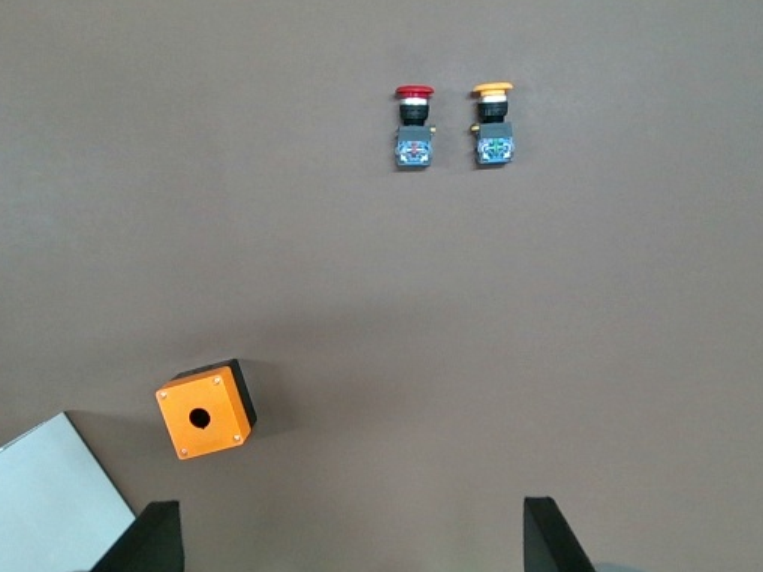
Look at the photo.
<question>Estimate the orange box's real width, not how big it looks in the image. Roughly is fine.</question>
<answer>Roughly 9 cm.</answer>
<question>Give an estimate of the distance between the orange box at column 205, row 404 and the red-capped at column 406, row 92. Roughly is fine.</question>
<answer>Roughly 37 cm.</answer>
